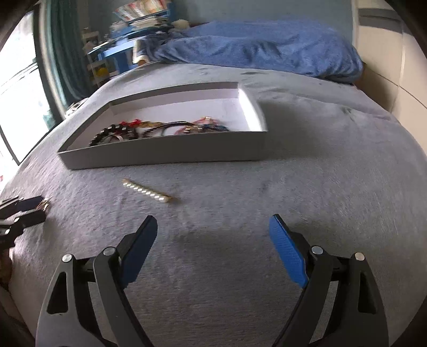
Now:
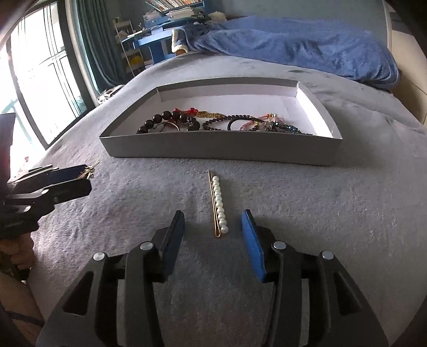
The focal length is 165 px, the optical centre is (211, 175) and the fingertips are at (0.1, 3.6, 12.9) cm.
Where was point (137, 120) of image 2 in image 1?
[91, 134]
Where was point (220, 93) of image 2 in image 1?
[168, 101]
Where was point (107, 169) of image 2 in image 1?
[65, 181]
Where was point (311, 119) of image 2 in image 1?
[247, 117]
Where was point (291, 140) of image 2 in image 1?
[217, 138]
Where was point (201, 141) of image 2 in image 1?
[137, 148]
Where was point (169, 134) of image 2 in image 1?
[111, 145]
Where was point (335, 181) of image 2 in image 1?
[264, 174]
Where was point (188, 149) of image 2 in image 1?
[126, 157]
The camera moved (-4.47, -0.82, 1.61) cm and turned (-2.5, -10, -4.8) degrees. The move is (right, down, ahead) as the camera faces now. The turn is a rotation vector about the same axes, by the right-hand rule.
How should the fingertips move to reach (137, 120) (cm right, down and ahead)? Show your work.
In image 1: (91, 134)
Lens distortion: too large to triangulate
Estimated depth ≈ 25.6 cm
Right of the camera ≈ -12.9 cm
Down from the camera ≈ -9.7 cm
From the fingertips = (right, down, depth) - fingertips = (-12.9, -9.7, 25.6) - (0.1, 3.6, 12.9) = (-13.0, -13.3, 12.7) cm
Between the fingers? no
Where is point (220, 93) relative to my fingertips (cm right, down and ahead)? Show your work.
In image 1: (168, 101)
Lens distortion: too large to triangulate
Estimated depth ≈ 29.2 cm
Right of the camera ≈ 1.8 cm
Down from the camera ≈ -16.0 cm
From the fingertips = (right, down, depth) - fingertips = (1.8, -16.0, 29.2) - (0.1, 3.6, 12.9) = (1.7, -19.6, 16.3) cm
Between the fingers? no
